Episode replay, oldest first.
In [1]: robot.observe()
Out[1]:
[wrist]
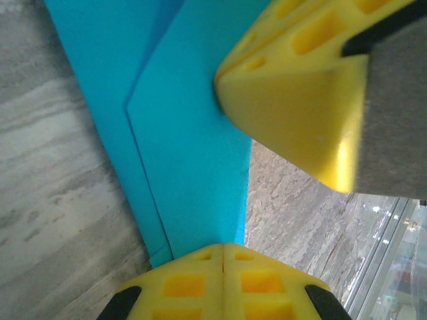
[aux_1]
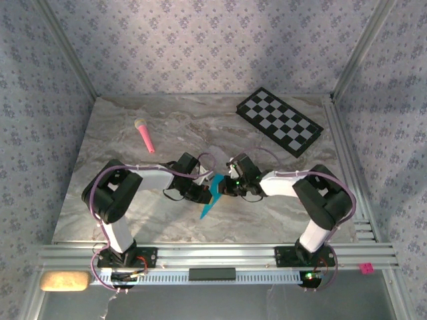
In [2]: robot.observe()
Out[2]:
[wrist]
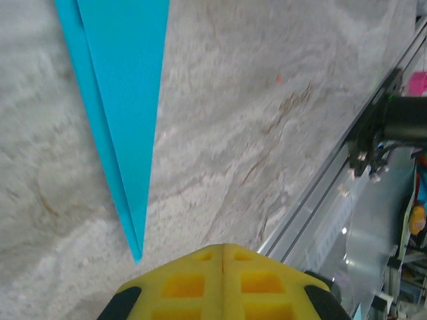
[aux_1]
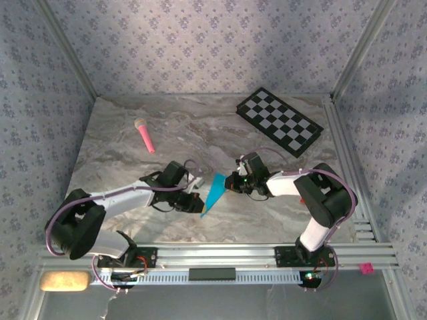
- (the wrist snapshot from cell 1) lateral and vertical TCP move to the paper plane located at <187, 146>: 0.9 centimetres to the left; 4.4 centimetres up
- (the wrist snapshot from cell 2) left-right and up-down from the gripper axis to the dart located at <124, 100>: 4.0 centimetres to the left; 4.8 centimetres up
